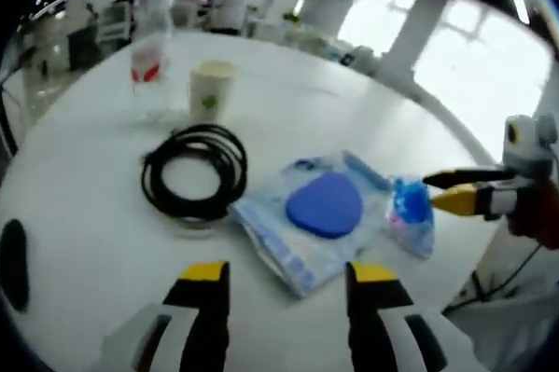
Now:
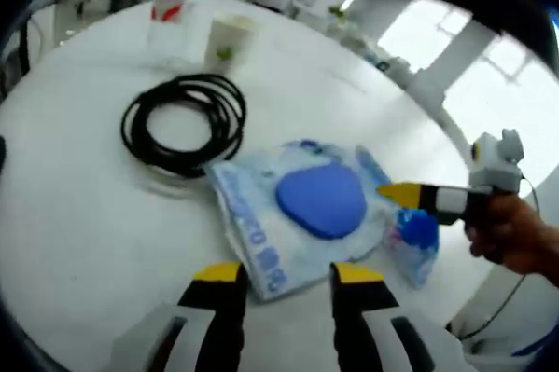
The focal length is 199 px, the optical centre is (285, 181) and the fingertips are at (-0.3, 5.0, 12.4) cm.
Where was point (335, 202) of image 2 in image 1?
[335, 206]
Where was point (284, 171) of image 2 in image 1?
[287, 192]
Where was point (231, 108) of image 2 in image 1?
[231, 151]
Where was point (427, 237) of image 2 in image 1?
[422, 211]
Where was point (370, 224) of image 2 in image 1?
[369, 215]
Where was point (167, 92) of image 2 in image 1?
[170, 149]
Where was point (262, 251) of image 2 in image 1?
[290, 260]
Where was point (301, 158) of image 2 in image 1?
[299, 178]
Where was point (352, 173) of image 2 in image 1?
[343, 177]
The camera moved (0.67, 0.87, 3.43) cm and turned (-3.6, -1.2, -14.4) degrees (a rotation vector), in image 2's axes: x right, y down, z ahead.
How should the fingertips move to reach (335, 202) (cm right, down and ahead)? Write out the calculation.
Same point in image 1: (335, 206)
Lens distortion: small
Without the rotation = (335, 206) rotated by (3.6, 1.2, 14.4) degrees = (333, 206)
Disparity in y = 206 - 202 = 4 px, too small to triangulate
Depth ~ 17.6 cm
Right of the camera ~ 4.6 cm
Down from the camera ~ 1.9 cm
Offset = (right, down, depth) - fingertips = (4.6, 1.9, 17.6) - (-0.3, 5.0, 12.4) = (4.9, -3.1, 5.2) cm
Would closing now pinch that exact spot? no
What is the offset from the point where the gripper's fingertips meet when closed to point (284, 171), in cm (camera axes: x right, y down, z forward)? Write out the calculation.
Same point in image 1: (287, 192)
Lens distortion: small
Without the rotation = (287, 192) rotated by (3.6, 1.2, 14.4) degrees = (290, 180)
Disparity in y = 180 - 171 = 9 px, too small to triangulate
Depth ~ 17.2 cm
Right of the camera = (x - centre x) * depth / focal length = (284 - 285) * 17.2 / 199 = -0.1 cm
Down from the camera = (y - centre y) * depth / focal length = (171 - 181) * 17.2 / 199 = -0.9 cm
Offset = (right, down, depth) - fingertips = (-0.1, -0.9, 17.2) - (-0.3, 5.0, 12.4) = (0.2, -5.9, 4.8) cm
Would closing now pinch that exact spot? no
